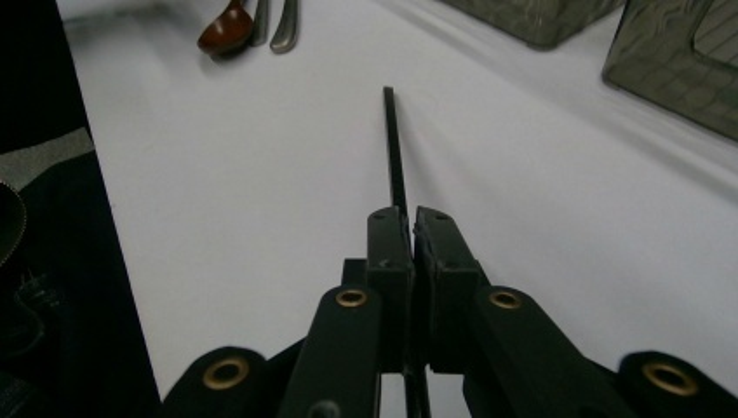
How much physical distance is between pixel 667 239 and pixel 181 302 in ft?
0.672

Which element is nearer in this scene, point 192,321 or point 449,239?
point 449,239

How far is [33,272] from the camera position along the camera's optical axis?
0.280 metres

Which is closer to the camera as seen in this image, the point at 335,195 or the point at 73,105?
the point at 335,195

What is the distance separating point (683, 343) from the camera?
125 mm

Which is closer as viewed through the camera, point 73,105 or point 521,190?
point 521,190

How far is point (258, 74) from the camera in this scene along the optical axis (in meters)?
0.270

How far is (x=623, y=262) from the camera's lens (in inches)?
5.69

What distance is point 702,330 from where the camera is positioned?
0.126 m

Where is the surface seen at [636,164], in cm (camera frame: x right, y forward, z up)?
(12.0, 16.9, 2.0)

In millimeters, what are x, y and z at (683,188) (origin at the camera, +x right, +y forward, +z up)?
(132, 158, 8)

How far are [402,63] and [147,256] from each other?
7.38 inches

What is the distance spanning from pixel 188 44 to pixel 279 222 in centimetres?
22.0

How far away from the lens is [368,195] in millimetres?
187

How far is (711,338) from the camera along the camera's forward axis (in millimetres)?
124

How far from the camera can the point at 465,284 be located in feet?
0.238

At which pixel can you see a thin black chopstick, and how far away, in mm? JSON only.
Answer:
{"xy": [394, 148], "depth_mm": 187}

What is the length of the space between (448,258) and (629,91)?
0.605 feet

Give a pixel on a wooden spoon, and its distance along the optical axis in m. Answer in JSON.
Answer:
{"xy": [225, 32], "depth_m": 0.279}

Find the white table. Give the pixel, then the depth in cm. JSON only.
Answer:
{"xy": [261, 227], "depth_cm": 18.8}
